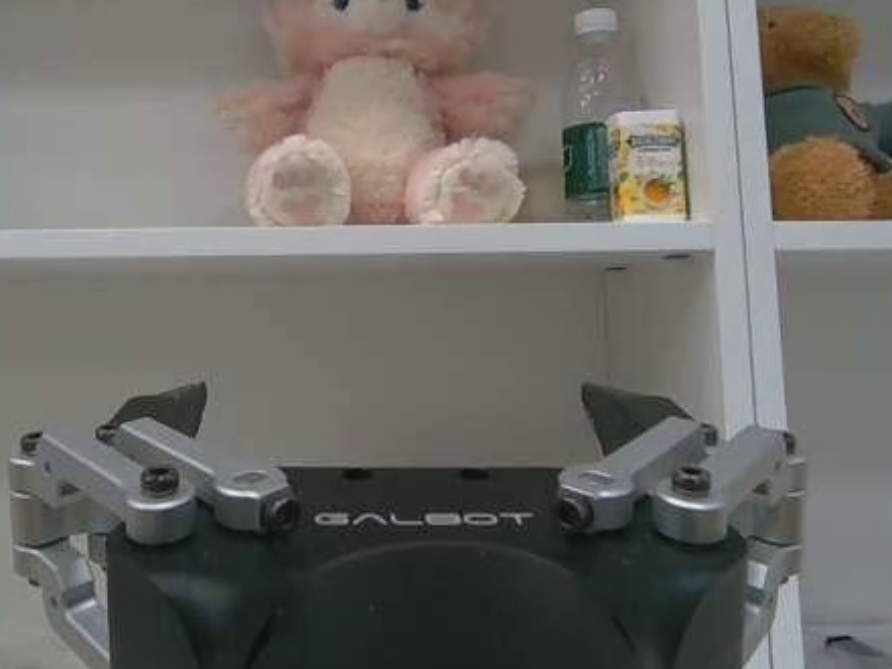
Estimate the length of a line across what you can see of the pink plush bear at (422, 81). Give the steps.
Physical size ≈ 19.9 cm
Edges: (268, 84), (519, 80)
Apparent size = √((519 − 268)² + (84 − 80)²) = 251 px
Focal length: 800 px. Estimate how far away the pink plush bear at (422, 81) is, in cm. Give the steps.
Distance = focal length × physical size ÷ apparent size = 800 × 19.9 ÷ 251 = 63.4 cm
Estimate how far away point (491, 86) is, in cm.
63.0
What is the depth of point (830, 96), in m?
0.63
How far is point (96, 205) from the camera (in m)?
0.74
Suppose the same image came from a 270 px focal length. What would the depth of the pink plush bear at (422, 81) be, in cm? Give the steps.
Distance = focal length × physical size ÷ apparent size = 270 × 19.9 ÷ 251 = 21.4 cm
